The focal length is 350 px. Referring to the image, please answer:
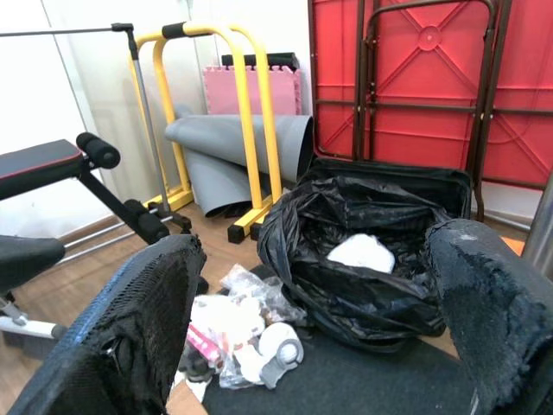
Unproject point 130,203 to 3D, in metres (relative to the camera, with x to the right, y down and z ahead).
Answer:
(-0.445, -0.003, 1.070)

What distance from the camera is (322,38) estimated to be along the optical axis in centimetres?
126.3

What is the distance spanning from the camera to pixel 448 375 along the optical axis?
738 millimetres

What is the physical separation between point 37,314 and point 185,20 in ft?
4.55

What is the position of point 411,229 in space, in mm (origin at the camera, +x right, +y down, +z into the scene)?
(349, 65, 914)

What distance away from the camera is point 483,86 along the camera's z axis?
969mm

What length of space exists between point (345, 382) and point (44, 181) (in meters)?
0.80

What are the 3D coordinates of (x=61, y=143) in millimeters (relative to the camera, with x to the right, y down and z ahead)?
(-566, -159, 922)

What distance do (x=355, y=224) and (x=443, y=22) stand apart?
2.076 ft

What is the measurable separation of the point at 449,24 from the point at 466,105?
233mm

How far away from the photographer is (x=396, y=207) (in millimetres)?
923

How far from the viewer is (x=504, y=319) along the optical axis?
0.07 meters

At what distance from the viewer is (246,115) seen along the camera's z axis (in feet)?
4.06

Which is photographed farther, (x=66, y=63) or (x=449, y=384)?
(x=66, y=63)

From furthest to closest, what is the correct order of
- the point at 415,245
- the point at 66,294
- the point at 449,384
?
the point at 66,294 > the point at 415,245 > the point at 449,384

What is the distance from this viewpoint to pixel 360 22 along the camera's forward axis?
1096 mm

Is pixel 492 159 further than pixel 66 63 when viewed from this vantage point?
No

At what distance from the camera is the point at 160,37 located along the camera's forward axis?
128.0 centimetres

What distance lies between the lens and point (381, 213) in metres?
0.94

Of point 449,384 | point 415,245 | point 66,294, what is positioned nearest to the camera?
point 449,384

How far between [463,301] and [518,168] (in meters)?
1.18

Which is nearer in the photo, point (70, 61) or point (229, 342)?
point (229, 342)

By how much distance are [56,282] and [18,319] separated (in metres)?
0.32
